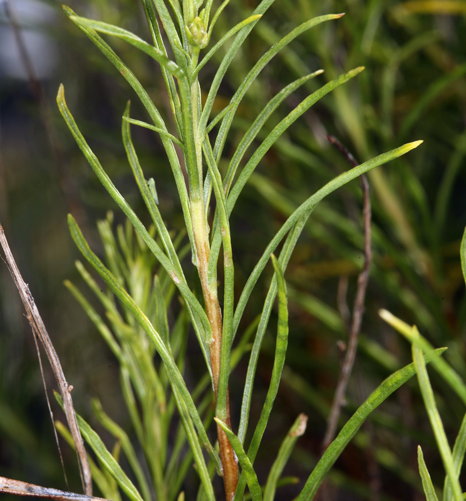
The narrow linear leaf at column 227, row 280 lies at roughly seven centimetres from the camera.
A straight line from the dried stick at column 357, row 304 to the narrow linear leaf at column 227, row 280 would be four centimetres long.
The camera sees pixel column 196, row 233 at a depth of eight centimetres.
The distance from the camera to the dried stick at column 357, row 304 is ten centimetres.
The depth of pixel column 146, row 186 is eight centimetres.
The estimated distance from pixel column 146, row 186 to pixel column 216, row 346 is two centimetres.
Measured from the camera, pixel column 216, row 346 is eight centimetres away.
